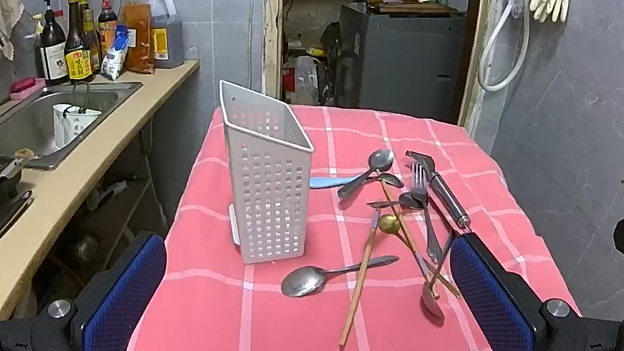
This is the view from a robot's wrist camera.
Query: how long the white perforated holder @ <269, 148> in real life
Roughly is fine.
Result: About 18 cm.
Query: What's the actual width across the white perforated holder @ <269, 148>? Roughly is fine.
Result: About 7 cm.
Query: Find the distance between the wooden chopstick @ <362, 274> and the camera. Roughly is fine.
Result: About 33 cm.
